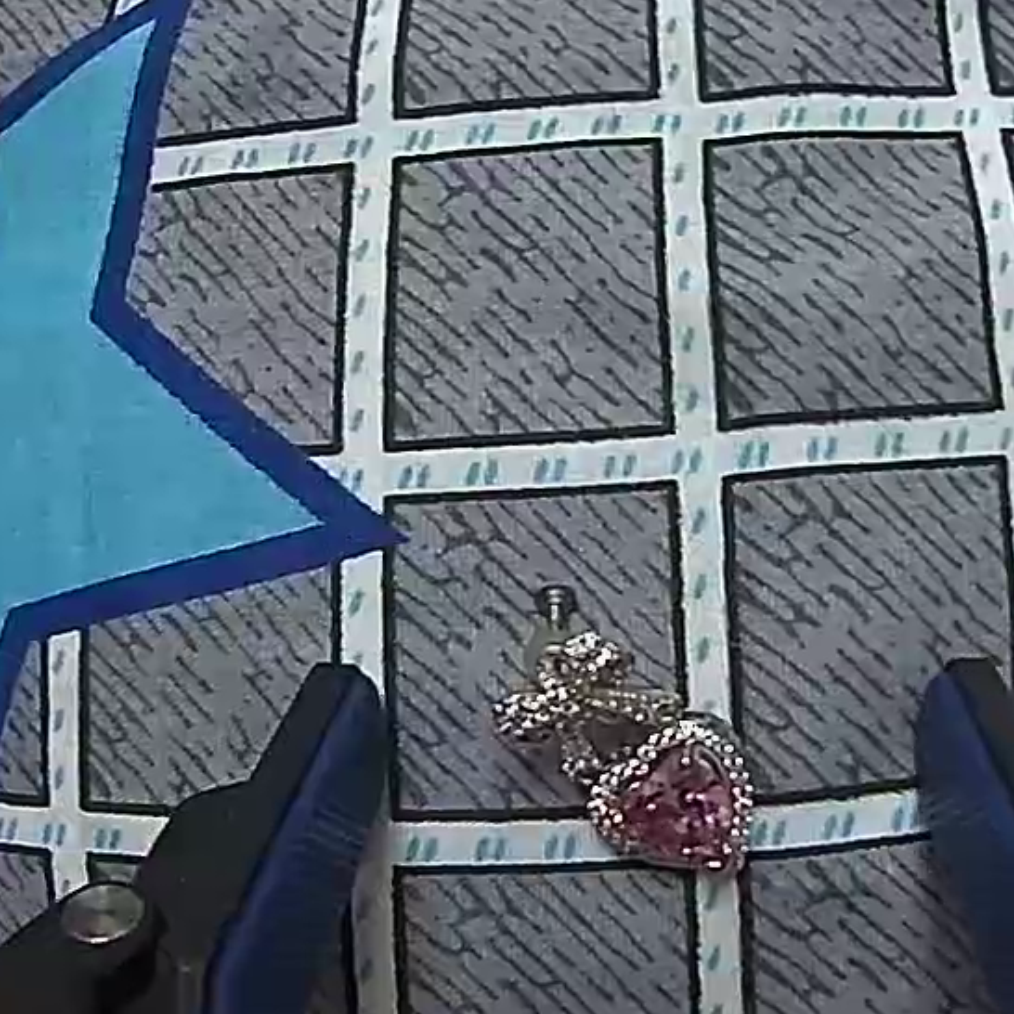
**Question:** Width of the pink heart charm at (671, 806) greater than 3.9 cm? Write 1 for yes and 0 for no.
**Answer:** 0

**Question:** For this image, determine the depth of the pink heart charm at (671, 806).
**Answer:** about 12.0 cm

